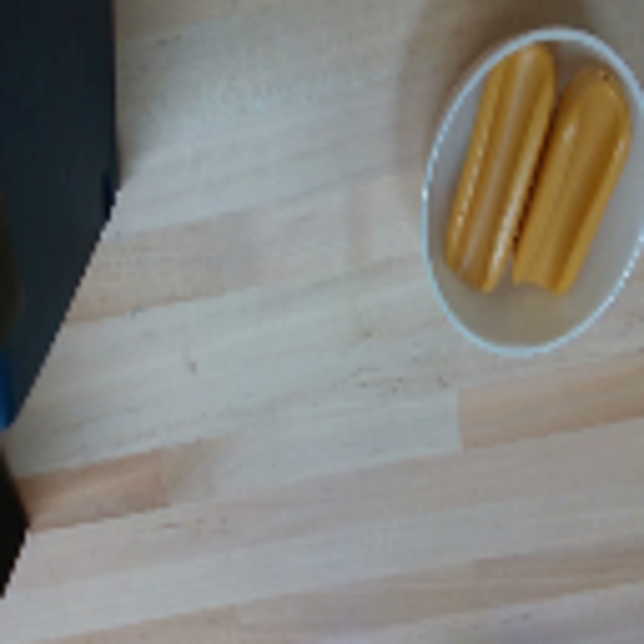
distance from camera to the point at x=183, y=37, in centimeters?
30.0 centimeters.

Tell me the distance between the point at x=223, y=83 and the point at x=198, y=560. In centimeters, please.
23.4 centimeters.

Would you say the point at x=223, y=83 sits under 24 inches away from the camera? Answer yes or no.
Yes.

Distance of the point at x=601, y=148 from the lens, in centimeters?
28.0 centimeters.

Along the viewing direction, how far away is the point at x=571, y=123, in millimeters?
272 millimeters.

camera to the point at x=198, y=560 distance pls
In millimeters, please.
413 millimeters.

